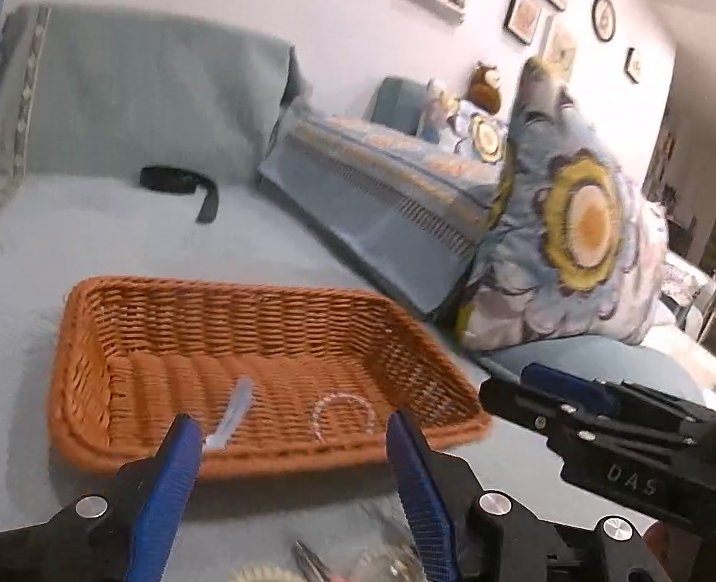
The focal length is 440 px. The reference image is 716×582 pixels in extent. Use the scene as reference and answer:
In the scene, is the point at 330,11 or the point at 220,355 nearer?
the point at 220,355

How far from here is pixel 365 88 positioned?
142.7 centimetres

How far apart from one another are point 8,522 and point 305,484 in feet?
0.638

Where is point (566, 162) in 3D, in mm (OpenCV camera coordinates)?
(264, -160, 484)

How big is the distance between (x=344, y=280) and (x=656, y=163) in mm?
3679

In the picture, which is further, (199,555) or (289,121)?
(289,121)

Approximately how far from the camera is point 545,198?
0.492 meters

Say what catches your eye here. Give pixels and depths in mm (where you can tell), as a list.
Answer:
- silver bangle [344,415]
- orange woven rectangular basket [155,306]: 326 mm

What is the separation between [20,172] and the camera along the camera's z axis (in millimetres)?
765

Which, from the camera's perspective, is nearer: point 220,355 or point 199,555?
point 199,555

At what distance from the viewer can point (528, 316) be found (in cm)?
52.3

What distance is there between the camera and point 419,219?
68.6 cm

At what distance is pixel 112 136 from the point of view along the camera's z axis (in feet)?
2.906

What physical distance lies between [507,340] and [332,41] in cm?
119.0

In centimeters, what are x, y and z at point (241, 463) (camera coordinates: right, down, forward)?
(-5.6, 8.5, 19.8)

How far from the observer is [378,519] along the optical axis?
10.35 inches

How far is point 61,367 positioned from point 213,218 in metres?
0.582

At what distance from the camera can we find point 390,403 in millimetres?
371
